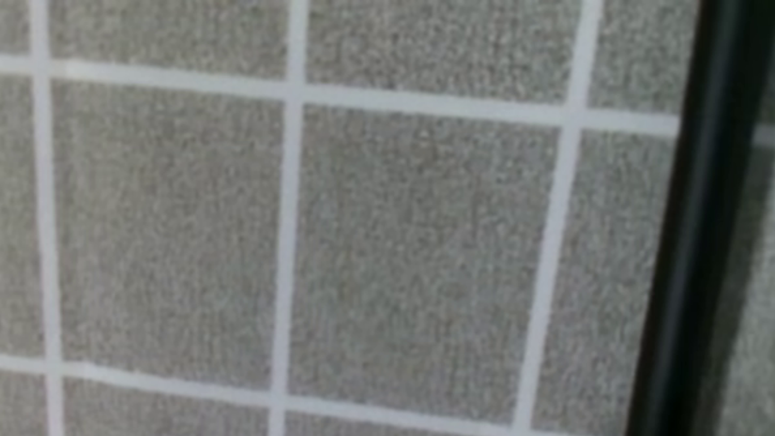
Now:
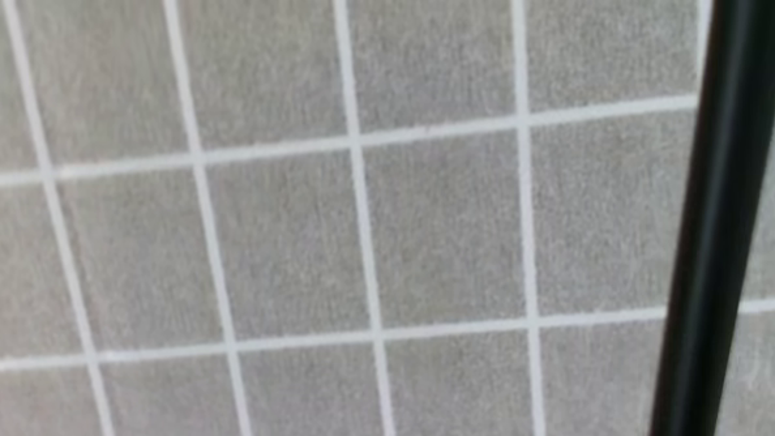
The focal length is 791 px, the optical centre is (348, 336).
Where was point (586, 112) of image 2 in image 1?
out of view
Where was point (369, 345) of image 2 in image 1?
[551, 135]
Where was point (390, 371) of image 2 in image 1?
[573, 192]
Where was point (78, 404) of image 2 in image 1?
[1, 152]
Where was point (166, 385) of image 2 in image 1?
[166, 146]
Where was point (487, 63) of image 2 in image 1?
out of view
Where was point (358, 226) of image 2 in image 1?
out of view
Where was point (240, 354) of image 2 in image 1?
[313, 111]
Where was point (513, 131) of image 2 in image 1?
out of view
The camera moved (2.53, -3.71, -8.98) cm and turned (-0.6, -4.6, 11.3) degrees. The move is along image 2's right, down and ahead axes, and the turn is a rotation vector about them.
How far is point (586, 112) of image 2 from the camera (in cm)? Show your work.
In image 1: out of view, so can't triangulate
Estimated depth: about 17.9 cm
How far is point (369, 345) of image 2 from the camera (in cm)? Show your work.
In image 1: (551, 135)
Lens distortion: small
Corrected for the turn = (551, 135) rotated by (0.6, 4.6, -11.3) degrees = (575, 78)
Parallax in y = 78 - 345 = -267 px
Pixels from centre = 78 - 336 = -258 px
Depth = (focal length * move down - pixels from centre * move ahead) / parallax = (791 * (-3.71) - (-258) * (-8.98)) / (-267) = (-2934.61 - 2316.84) / (-267) = -5251.45 / (-267) = 19.7 cm
